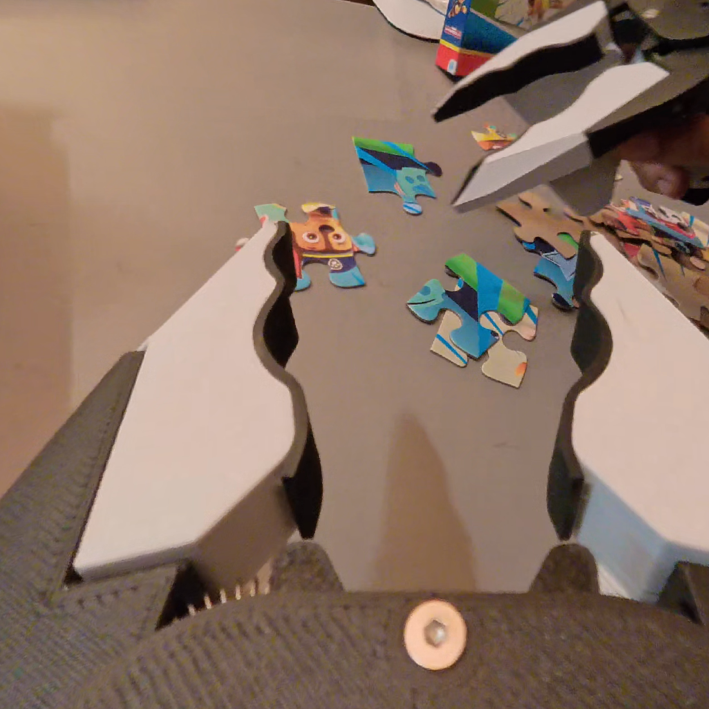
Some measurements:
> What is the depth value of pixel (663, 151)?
20.5 cm
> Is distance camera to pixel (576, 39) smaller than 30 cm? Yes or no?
Yes
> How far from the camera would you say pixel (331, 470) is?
19.8 cm
